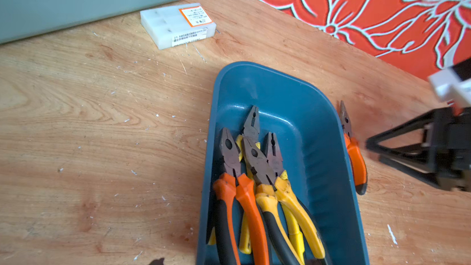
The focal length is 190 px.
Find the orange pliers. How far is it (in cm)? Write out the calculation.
Position in the image: (356, 159)
Opposite edges: (344, 103), (364, 193)
Size in the image = sqrt((364 - 344)^2 + (193 - 103)^2) = 92 px
Actual size ≈ 15.7 cm
Depth = focal length * actual size / size in the image = 190 * 15.7 / 92 = 32.4 cm
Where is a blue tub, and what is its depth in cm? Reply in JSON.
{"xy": [297, 113], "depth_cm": 27.2}
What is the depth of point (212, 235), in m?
0.19
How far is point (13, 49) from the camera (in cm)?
19.7
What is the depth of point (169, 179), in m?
0.21
